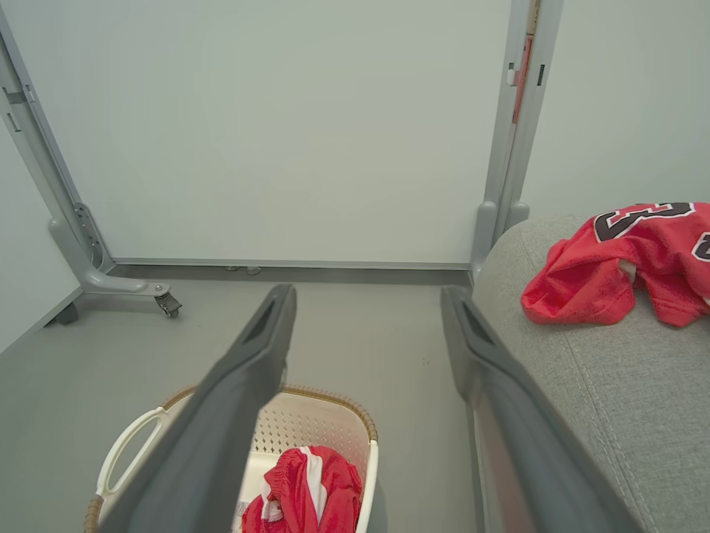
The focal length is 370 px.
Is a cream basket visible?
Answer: Yep
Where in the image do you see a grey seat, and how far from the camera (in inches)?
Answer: column 659, row 414, 9.0 inches
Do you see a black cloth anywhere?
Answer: Nope
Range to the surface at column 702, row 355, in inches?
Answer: 9.9
